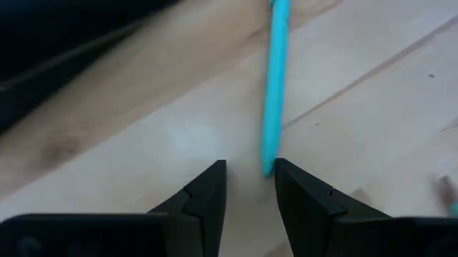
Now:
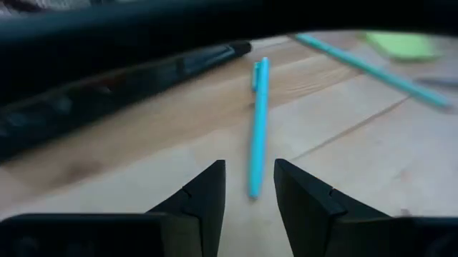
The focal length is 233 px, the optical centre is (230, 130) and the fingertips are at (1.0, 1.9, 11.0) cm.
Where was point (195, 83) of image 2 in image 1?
[182, 4]
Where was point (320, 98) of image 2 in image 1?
out of view
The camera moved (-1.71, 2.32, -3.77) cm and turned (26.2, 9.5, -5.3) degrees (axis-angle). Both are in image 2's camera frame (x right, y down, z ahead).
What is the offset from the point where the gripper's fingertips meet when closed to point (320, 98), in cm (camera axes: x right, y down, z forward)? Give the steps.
Match in image 1: out of view, so can't triangulate
Depth ≈ 20.1 cm
Right of the camera = (x - centre x) * depth / focal length = (320 - 230) * 20.1 / 233 = 7.8 cm
Down from the camera = (y - centre y) * depth / focal length = (98 - 130) * 20.1 / 233 = -2.8 cm
Offset = (right, down, depth) - fingertips = (7.8, -2.8, 20.1) - (1.0, 1.9, 11.0) = (6.8, -4.7, 9.1) cm
Between the fingers? no
